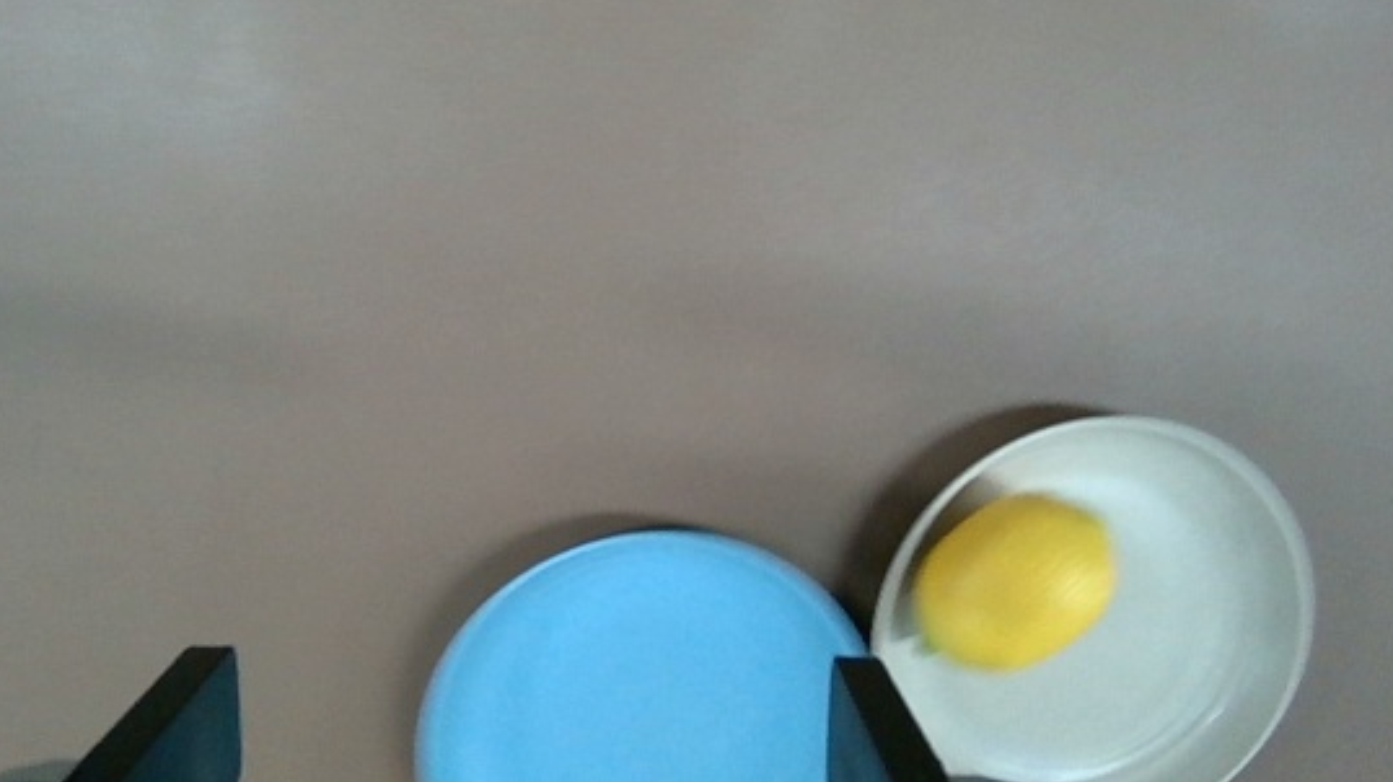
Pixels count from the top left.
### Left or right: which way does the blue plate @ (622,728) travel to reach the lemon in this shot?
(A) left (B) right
B

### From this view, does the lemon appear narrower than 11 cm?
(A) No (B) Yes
B

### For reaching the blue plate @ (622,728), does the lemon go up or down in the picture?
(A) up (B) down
B

